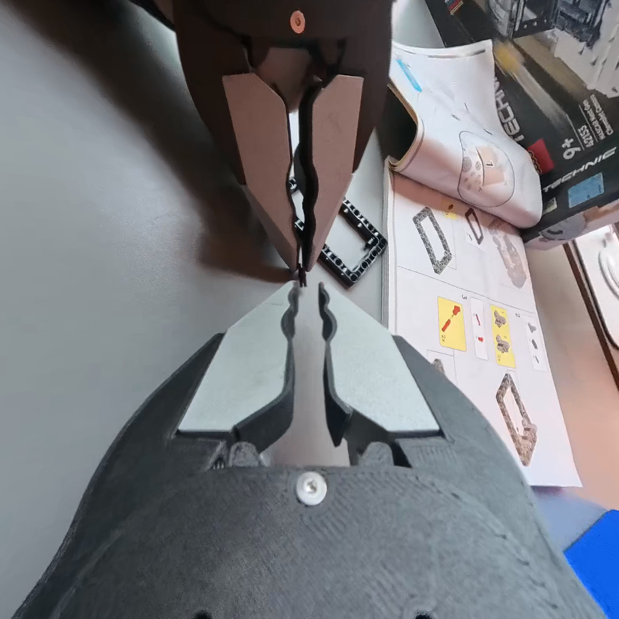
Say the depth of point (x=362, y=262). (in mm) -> 198 mm
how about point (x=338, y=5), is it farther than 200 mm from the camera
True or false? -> False
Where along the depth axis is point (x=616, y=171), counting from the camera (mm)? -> 237 mm
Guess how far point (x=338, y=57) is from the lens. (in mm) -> 115 mm
